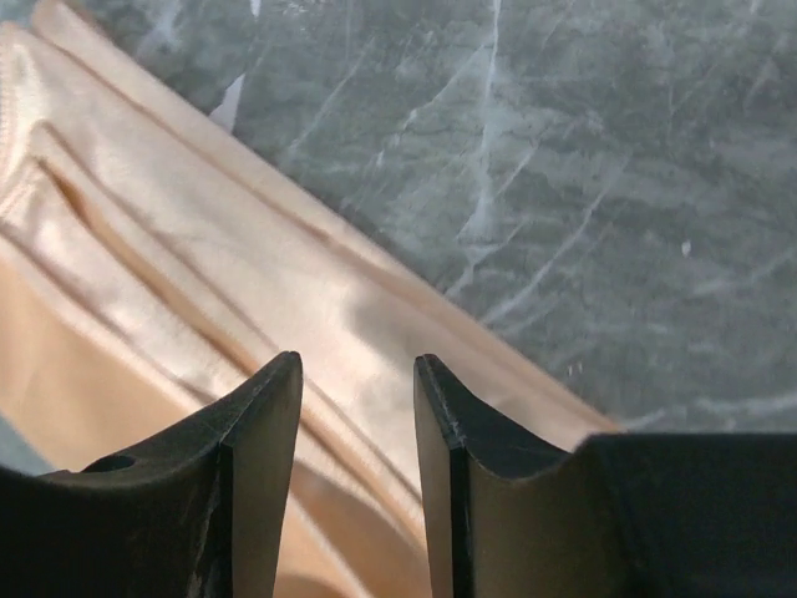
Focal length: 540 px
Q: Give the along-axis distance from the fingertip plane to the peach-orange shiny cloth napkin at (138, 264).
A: approx. 2.1 in
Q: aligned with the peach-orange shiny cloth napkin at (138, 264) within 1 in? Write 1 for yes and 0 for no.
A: 0
